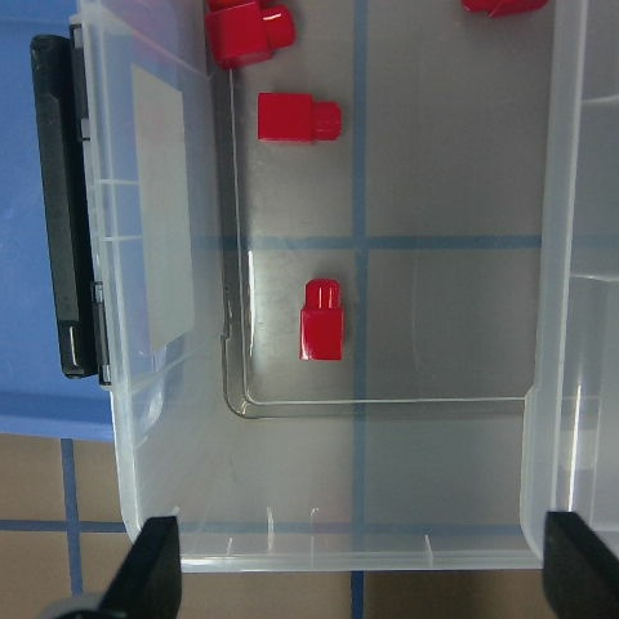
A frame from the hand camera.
Move the jaws to point at the red block at 321,316: how far each way? [inches] A rough figure will do.
left: 0; up: 1
Along the approach axis only, how far from the fingertips to the red block at 321,316? [inches] A rough figure will do.
11
